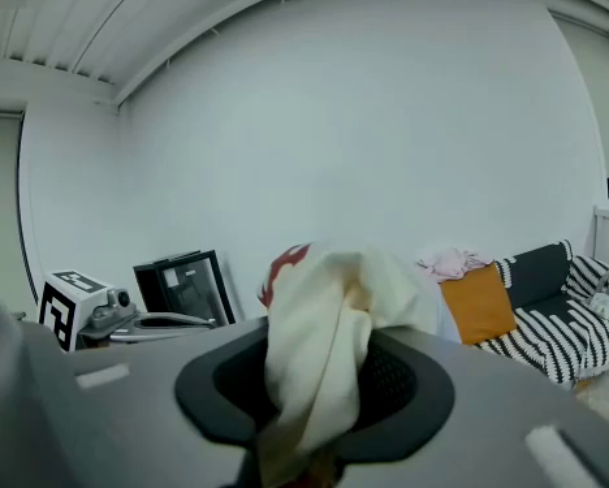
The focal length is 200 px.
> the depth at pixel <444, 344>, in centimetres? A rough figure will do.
7 centimetres.
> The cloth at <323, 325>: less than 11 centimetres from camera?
Yes.
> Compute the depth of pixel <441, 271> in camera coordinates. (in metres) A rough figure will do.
0.84 metres.
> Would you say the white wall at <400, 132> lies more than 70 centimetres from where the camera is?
Yes.
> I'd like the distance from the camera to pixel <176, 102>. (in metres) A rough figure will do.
1.24 metres.
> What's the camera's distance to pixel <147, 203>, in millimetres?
1515 millimetres.
